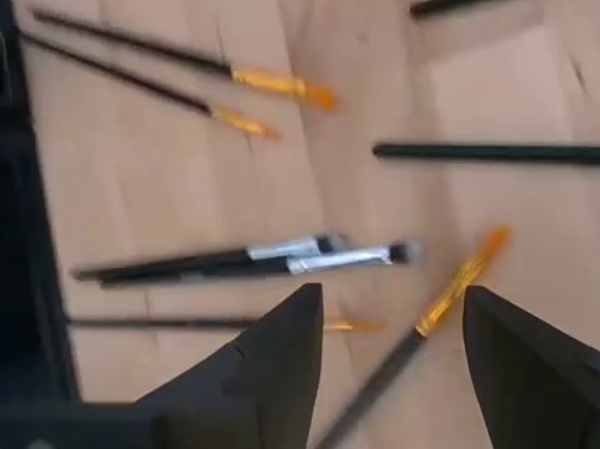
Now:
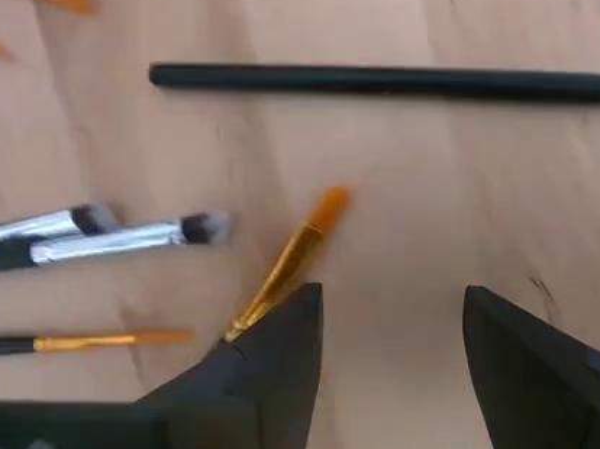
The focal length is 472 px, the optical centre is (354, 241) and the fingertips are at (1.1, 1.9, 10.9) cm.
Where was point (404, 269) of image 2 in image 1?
[549, 287]
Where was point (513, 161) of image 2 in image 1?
out of view
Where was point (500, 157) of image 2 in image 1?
out of view
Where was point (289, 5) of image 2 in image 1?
[469, 100]
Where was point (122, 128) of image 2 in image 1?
[350, 183]
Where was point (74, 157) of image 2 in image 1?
[317, 202]
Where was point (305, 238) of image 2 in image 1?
[475, 262]
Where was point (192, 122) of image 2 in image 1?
[398, 180]
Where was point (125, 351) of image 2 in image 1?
[341, 335]
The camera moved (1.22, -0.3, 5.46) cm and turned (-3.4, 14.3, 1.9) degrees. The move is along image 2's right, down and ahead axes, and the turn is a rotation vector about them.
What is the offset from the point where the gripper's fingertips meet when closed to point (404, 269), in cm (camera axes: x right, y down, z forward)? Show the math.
Match in image 1: (549, 287)
Lens distortion: small, but the point shifts too little to triangulate reliably
Estimated depth ≈ 11.3 cm
Right of the camera = (x − centre x) × depth / focal length = (404 − 354) × 11.3 / 472 = 1.2 cm
Down from the camera = (y − centre y) × depth / focal length = (269 − 241) × 11.3 / 472 = 0.7 cm
Offset = (right, down, depth) − fingertips = (1.2, 0.7, 11.3) − (1.1, 1.9, 10.9) = (0.1, -1.2, 0.4) cm
Between the fingers? maybe
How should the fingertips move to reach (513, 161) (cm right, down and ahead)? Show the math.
Match in image 1: out of view, so can't triangulate
Estimated depth ≈ 10.7 cm
Right of the camera = (x − centre x) × depth / focal length = (513 − 354) × 10.7 / 472 = 3.6 cm
Down from the camera = (y − centre y) × depth / focal length = (161 − 241) × 10.7 / 472 = -1.8 cm
Offset = (right, down, depth) − fingertips = (3.6, -1.8, 10.7) − (1.1, 1.9, 10.9) = (2.5, -3.7, -0.2) cm
Between the fingers? no
